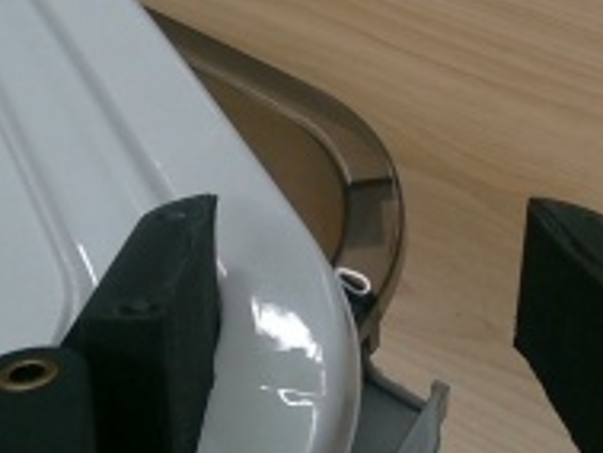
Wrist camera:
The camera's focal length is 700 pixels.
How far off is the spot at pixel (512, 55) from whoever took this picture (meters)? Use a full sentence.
Relative to the camera, the spot at pixel (512, 55) sits at a depth of 0.318 meters.
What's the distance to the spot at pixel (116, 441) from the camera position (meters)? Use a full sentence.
Measured from the camera, the spot at pixel (116, 441) is 0.072 meters away.
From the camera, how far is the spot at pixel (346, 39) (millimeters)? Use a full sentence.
From the viewpoint of this photo, the spot at pixel (346, 39) is 337 millimeters away.
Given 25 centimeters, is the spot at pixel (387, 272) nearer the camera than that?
yes
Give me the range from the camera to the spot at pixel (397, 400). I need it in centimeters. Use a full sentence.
Looking through the camera, the spot at pixel (397, 400) is about 10.6 centimeters away.
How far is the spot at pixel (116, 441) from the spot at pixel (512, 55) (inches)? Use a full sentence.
The distance from the spot at pixel (116, 441) to the spot at pixel (512, 55) is 11.5 inches.
